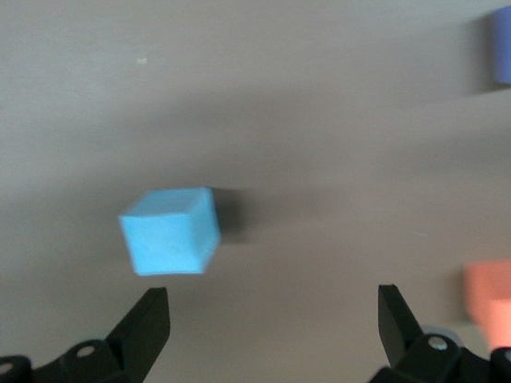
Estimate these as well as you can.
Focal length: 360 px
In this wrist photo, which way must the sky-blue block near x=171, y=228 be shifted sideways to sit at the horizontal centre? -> right
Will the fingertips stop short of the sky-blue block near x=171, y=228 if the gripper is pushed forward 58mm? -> yep
